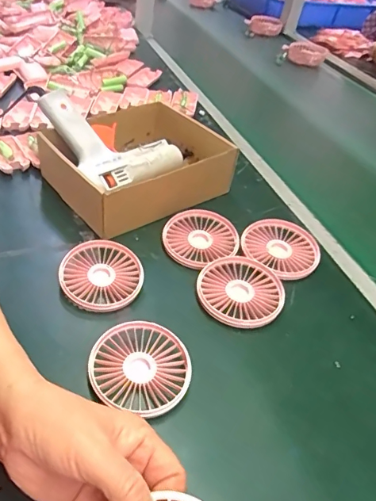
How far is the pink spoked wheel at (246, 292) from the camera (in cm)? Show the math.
Endpoints: (196, 291), (285, 291)
True span ≈ 9.3 cm
Span in the image = 285 - 196 = 89 px
Focal length ≈ 450 px
Distance from the camera = focal length * true span / span in the image = 450 * 9.3 / 89 = 47.0 cm
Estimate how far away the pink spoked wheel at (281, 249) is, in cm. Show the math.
Endpoints: (248, 225), (314, 270)
True span ≈ 9.3 cm
Span in the image = sqrt((314 - 248)^2 + (270 - 225)^2) = 80 px
Distance from the camera = focal length * true span / span in the image = 450 * 9.3 / 80 = 52.3 cm
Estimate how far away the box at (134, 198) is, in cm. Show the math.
Endpoints: (56, 192), (236, 146)
True span ≈ 25.5 cm
Span in the image = sqrt((236 - 56)^2 + (192 - 146)^2) = 186 px
Distance from the camera = focal length * true span / span in the image = 450 * 25.5 / 186 = 61.7 cm
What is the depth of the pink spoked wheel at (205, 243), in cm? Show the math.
Endpoints: (161, 239), (239, 239)
True span ≈ 9.1 cm
Span in the image = 239 - 161 = 78 px
Distance from the camera = focal length * true span / span in the image = 450 * 9.1 / 78 = 52.5 cm
